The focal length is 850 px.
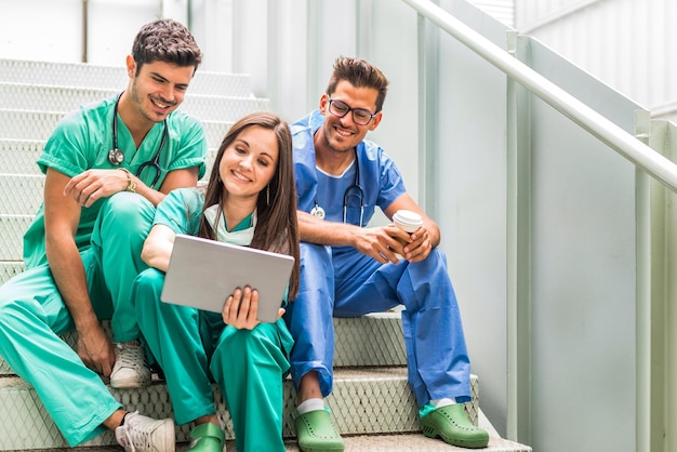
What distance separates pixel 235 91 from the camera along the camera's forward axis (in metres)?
3.62

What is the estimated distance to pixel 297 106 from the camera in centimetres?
313

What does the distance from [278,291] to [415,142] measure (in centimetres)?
96

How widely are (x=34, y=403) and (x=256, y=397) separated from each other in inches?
16.5

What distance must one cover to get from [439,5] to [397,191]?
576 mm

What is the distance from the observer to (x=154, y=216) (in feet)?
5.44

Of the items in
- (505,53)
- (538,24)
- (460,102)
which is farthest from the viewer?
(538,24)

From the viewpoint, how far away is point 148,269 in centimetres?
155

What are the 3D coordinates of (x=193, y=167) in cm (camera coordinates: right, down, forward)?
(-32, -13, 187)

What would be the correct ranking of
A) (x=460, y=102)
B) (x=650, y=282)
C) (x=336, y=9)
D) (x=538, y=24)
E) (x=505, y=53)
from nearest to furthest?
(x=650, y=282)
(x=505, y=53)
(x=460, y=102)
(x=336, y=9)
(x=538, y=24)

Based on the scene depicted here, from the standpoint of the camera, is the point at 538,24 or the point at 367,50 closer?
the point at 367,50

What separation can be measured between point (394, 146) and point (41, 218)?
1.02m

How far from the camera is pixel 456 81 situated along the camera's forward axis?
215 cm

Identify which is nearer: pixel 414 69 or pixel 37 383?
pixel 37 383

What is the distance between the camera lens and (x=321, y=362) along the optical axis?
5.40 ft

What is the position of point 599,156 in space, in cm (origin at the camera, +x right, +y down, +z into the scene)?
(53, -14, 171)

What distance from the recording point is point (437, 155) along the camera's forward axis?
87.7 inches

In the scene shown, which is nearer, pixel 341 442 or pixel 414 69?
pixel 341 442

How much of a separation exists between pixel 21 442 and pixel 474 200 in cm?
115

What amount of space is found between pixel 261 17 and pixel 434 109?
1705 millimetres

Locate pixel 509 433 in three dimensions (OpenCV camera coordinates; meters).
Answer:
(0.36, 0.44, 1.80)

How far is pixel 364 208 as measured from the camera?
2051mm

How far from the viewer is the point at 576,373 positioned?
177 centimetres
